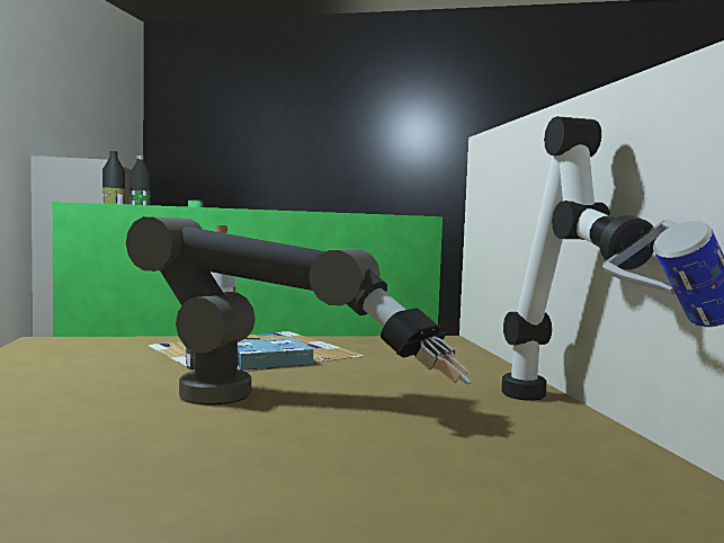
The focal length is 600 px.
<question>Which is closest to the camera between the can at x=699, y=274 and point x=228, y=383?</question>
<answer>The can at x=699, y=274</answer>
<question>How far back from the lens is the box at x=273, y=353?</question>
<answer>1298 millimeters</answer>
<question>please estimate depth for point x=548, y=330</question>
<answer>1118 millimeters</answer>
<question>Of point x=687, y=291 and point x=178, y=222, which lies nearer to the camera?</question>
<answer>Point x=687, y=291</answer>
<question>Can you tell how far point x=117, y=454 is from the camera?</question>
<answer>805 millimeters</answer>
